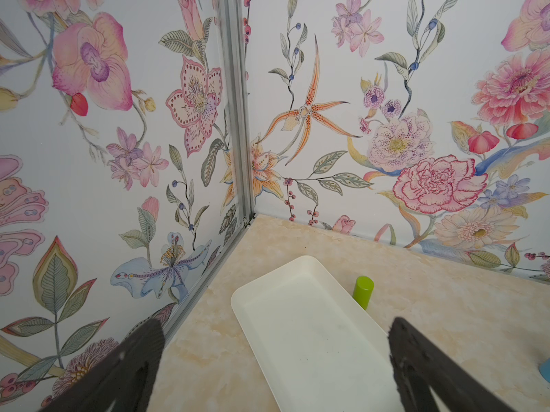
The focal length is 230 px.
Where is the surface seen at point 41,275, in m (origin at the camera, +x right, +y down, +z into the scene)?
(-0.254, 0.071, 0.256)

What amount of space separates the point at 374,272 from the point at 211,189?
0.40m

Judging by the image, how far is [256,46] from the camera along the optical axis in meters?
0.47

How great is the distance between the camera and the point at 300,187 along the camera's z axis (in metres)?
0.61

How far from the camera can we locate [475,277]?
48.5cm

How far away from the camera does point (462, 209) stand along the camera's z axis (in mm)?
489

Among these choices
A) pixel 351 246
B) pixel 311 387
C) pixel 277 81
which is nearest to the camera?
pixel 311 387

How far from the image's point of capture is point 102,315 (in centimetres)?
33.5

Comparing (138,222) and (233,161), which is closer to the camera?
(138,222)

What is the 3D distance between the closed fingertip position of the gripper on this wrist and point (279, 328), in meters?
0.34

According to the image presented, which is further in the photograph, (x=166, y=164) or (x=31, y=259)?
(x=166, y=164)

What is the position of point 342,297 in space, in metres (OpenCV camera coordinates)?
(0.123, 0.156, 0.422)

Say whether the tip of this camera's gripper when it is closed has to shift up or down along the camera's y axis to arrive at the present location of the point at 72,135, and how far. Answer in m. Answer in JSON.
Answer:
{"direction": "up", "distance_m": 0.121}

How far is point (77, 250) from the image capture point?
28.6cm

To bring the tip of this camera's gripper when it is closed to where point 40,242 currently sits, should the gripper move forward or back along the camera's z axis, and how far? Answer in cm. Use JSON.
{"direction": "forward", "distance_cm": 15.2}

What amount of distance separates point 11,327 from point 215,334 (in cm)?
24.5

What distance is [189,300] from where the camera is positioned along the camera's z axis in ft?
1.61

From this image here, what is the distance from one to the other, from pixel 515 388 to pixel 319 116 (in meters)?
0.52

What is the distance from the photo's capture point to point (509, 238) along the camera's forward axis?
19.07 inches

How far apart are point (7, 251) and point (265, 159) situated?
0.47 m

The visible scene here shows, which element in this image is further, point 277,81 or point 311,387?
point 277,81

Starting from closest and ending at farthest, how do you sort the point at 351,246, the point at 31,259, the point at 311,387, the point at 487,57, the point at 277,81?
the point at 31,259 → the point at 311,387 → the point at 487,57 → the point at 277,81 → the point at 351,246

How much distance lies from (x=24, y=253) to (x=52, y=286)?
0.05 metres

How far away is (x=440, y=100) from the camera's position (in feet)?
1.34

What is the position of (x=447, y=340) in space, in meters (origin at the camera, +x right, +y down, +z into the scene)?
(0.289, 0.210, 0.388)

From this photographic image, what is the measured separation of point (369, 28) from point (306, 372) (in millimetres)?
539

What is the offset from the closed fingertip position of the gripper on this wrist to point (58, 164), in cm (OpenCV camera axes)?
(-23.3, -9.0, 15.3)
